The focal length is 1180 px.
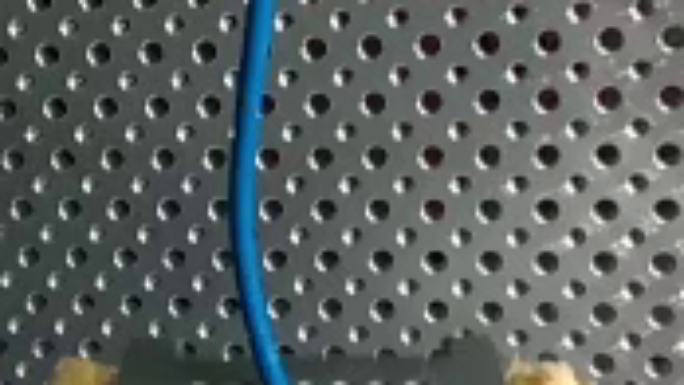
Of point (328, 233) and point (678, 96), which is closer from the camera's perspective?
point (678, 96)

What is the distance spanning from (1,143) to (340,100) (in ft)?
0.432

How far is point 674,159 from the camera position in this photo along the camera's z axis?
410mm

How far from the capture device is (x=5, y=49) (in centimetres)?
43.4

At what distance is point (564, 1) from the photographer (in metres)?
0.397

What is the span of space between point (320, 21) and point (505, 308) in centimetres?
12.5

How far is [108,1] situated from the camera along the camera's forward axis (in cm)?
42.2

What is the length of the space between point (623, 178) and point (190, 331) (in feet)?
0.570

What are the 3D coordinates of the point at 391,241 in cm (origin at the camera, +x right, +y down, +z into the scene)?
(1.8, 1.8, 43.4)

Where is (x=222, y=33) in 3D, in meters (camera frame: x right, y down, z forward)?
(-0.042, -0.056, 0.419)

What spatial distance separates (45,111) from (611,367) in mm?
230

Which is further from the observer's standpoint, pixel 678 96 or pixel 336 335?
pixel 336 335

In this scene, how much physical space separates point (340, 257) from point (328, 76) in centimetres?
6.9

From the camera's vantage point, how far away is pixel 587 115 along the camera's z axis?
40.8cm

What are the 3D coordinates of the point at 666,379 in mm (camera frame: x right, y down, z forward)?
(118, 68, 435)

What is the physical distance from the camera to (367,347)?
451mm

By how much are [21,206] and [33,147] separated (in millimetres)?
26

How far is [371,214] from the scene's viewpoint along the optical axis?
1.423 ft

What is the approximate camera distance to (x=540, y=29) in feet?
1.317

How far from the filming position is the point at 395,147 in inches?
16.64
